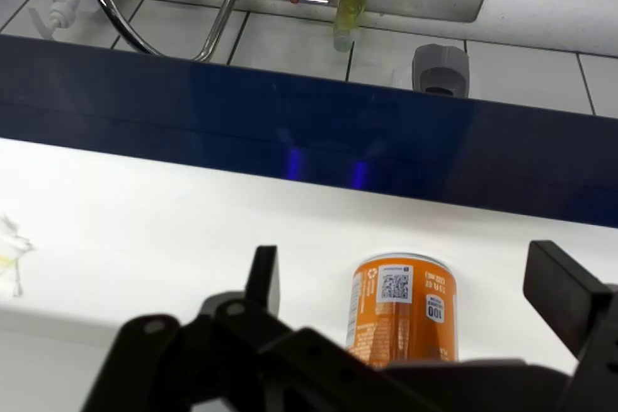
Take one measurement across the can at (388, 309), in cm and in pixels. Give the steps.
Actual size ~ 5.4 cm
Edge pixels: (350, 310), (456, 309)
Size in pixels = sqrt((456 - 350)**2 + (310 - 309)**2) = 106 px
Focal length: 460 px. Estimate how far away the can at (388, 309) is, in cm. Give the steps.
Distance from the camera = focal length * actual size / size in pixels = 460 * 5.4 / 106 = 23.4 cm
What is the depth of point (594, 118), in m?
0.242
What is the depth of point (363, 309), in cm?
23.6
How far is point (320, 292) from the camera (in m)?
0.296
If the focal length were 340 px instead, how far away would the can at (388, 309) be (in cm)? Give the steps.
Distance from the camera = focal length * actual size / size in pixels = 340 * 5.4 / 106 = 17.3 cm
